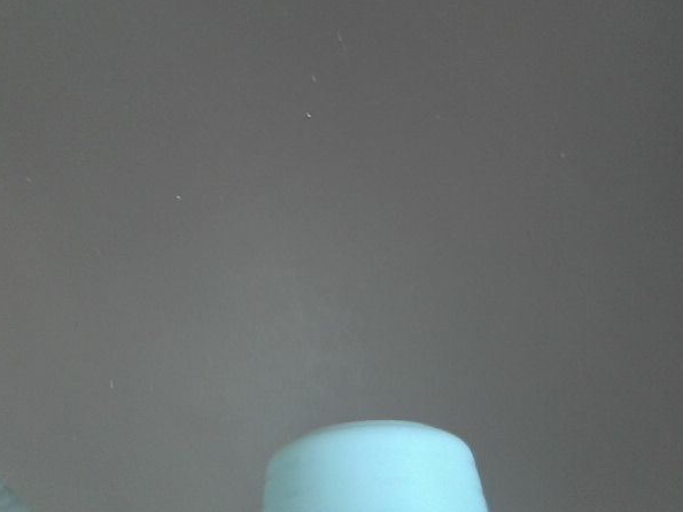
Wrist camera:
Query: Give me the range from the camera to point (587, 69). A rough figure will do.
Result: Around 25 centimetres.
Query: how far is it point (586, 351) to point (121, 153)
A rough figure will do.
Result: Around 31 centimetres.
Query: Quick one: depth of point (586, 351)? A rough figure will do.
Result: Around 31 centimetres.
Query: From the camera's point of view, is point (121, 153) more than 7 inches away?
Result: Yep.
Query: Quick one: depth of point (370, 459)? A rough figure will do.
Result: Around 12 centimetres.
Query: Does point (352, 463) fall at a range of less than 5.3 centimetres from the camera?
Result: Nope.
